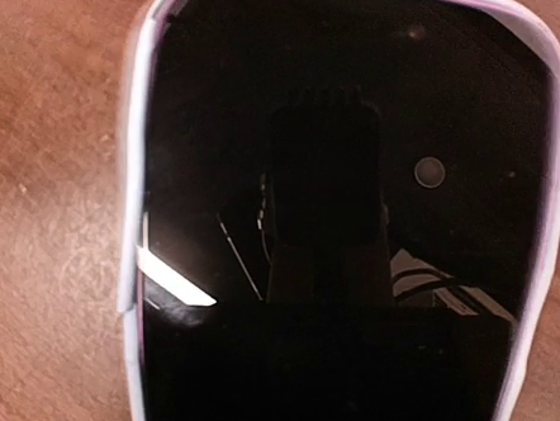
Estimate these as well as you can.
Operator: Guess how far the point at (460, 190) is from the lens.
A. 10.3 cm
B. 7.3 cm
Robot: B
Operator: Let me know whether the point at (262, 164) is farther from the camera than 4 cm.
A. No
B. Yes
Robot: B
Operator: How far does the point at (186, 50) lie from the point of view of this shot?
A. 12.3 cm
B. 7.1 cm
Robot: B
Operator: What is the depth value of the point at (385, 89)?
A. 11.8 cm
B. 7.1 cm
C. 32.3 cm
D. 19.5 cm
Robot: B
